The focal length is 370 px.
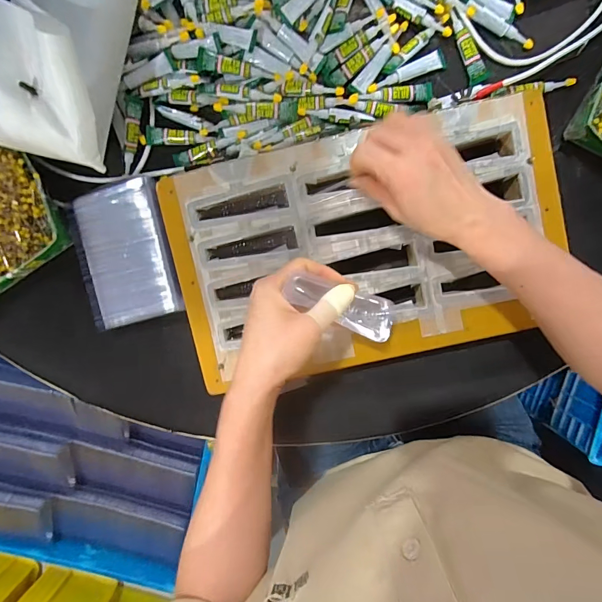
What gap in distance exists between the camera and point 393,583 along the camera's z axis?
20.0 cm

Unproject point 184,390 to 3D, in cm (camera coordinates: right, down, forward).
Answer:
(-13.9, 10.6, 43.9)

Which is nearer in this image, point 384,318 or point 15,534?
point 384,318

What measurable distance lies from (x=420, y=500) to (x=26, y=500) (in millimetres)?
658

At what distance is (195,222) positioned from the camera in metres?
0.375

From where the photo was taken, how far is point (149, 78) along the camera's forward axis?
38.3 centimetres

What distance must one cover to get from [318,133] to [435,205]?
6.25 inches

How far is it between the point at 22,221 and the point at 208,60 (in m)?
0.262

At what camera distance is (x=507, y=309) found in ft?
1.208

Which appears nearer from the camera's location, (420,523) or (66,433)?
(420,523)

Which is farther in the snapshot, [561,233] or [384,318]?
[561,233]

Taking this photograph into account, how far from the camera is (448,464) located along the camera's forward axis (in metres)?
0.311

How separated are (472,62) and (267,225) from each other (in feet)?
0.881

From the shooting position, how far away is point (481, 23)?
14.85 inches

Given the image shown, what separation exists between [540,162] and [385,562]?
1.215 ft

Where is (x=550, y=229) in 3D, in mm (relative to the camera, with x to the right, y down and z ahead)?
(246, -71, 364)

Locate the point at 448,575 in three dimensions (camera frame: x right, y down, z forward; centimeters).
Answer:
(7.7, 14.2, 19.1)

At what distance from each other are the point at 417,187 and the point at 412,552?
9.72 inches

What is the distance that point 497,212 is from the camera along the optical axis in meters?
0.288

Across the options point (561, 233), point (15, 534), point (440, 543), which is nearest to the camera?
point (440, 543)

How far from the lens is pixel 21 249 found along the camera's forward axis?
0.408 meters

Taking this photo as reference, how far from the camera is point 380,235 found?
0.370 metres

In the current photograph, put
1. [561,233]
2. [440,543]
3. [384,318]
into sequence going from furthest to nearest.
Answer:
[561,233] → [384,318] → [440,543]
